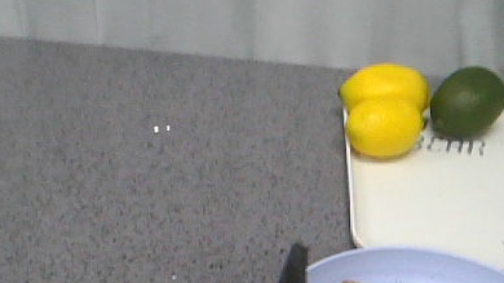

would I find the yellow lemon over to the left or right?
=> Right.
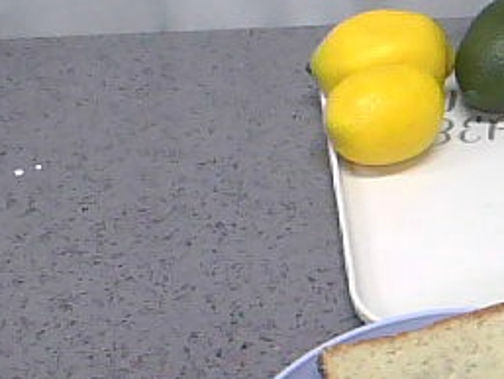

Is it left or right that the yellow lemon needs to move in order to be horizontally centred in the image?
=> Left.
